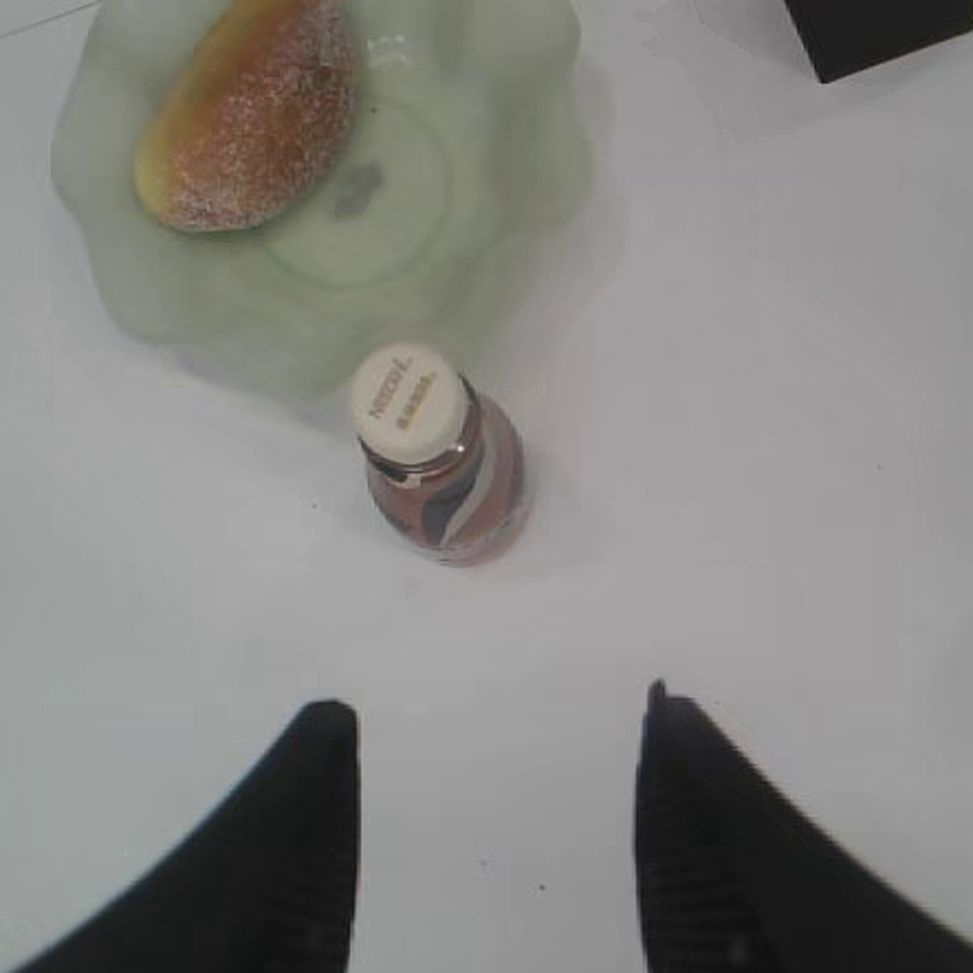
> How far in the gripper's pointing direction does the coffee lie beyond the fingertips? Tell me briefly.
The coffee: 18.4 centimeters.
> For alignment with the bread, what lateral step should the arm take? Tell me briefly.
Close to 9.4 centimeters to the left.
> The coffee on the left side of the tool? Return a boolean.
true
> what's the in-plane offset to the plate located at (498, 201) from the tool tip's line
Answer in a sentence.
That's 0.5 centimeters to the right and 2.2 centimeters up.
> Tell me whether the bread is above or below the gripper axis in the wrist view, and how far. Tell me briefly.
Should be 6.0 centimeters up.
> How far ahead of the fingertips, along the approach axis, is the bread? Tell me briefly.
Roughly 35.2 centimeters.
